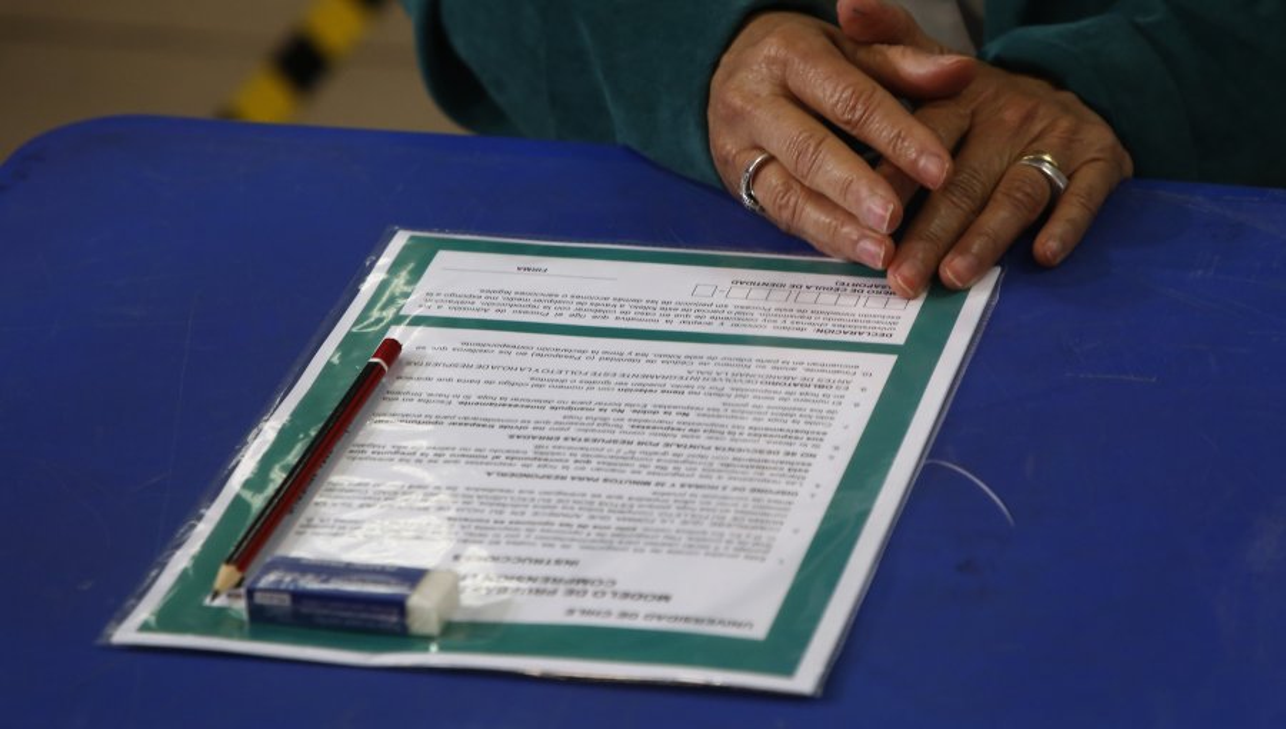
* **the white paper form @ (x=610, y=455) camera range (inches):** 30.5
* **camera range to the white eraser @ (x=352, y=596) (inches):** 28.0
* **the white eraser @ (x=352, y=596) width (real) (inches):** 0.7
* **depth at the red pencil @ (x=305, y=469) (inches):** 30.4
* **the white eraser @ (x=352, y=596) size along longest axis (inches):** 2.5
